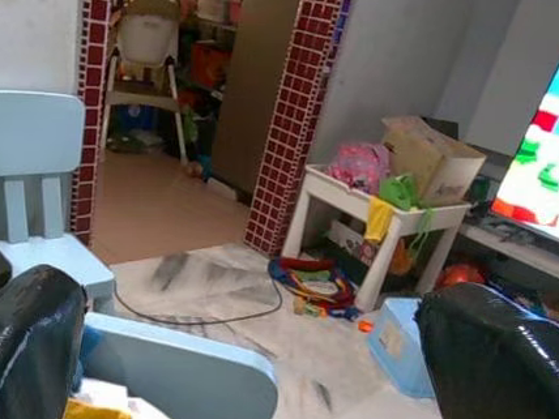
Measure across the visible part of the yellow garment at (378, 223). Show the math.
Actual size ~ 14.3 cm
Edges: (375, 242), (382, 199)
Size in pixels = sqrt((382 - 375)**2 + (242 - 199)**2) = 44 px
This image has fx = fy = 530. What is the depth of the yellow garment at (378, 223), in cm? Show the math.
Distance from the camera = focal length * actual size / size in pixels = 530 * 14.3 / 44 = 172.2 cm
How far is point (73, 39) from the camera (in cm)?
123.6
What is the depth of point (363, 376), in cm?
153.9
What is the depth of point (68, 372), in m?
0.093
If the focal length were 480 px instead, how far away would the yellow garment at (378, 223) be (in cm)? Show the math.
Distance from the camera = focal length * actual size / size in pixels = 480 * 14.3 / 44 = 156.0 cm
